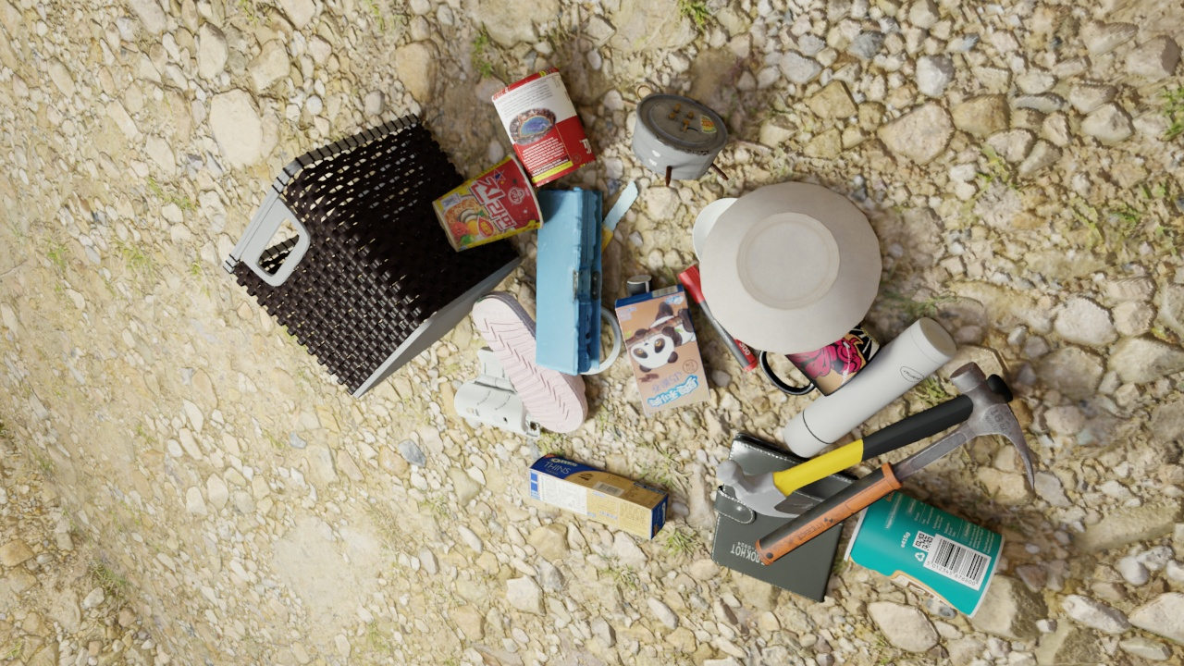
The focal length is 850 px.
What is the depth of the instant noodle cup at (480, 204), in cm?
103.8
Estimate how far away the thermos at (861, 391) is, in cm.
95.5
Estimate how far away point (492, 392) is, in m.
1.195
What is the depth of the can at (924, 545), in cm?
96.7
